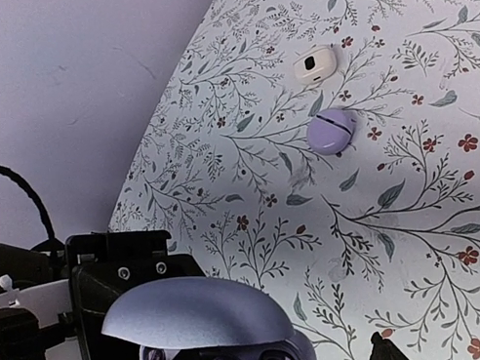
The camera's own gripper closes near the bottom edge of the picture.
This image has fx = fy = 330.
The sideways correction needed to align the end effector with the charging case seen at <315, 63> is 0.037 meters to the right.
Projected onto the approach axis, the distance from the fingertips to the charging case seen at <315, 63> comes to 0.322 meters.
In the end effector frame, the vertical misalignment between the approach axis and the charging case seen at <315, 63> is 0.062 meters up.
